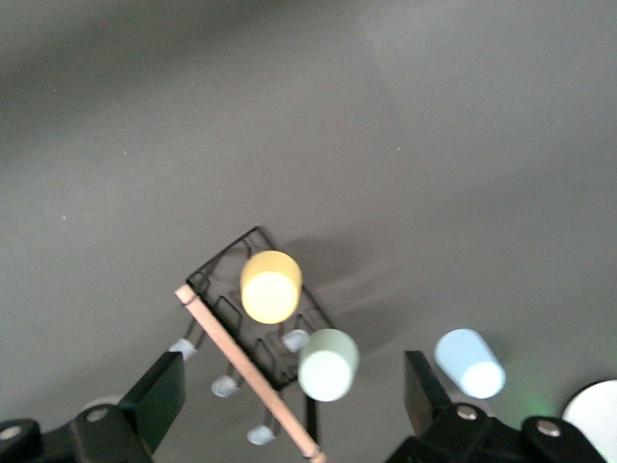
1. Say the depth of pixel x=512, y=355.
23.6in
2. Say the depth of pixel x=15, y=130.
19.2in
3. Say the depth of pixel x=228, y=165.
20.2in
4. Say the depth of pixel x=249, y=402.
23.3in
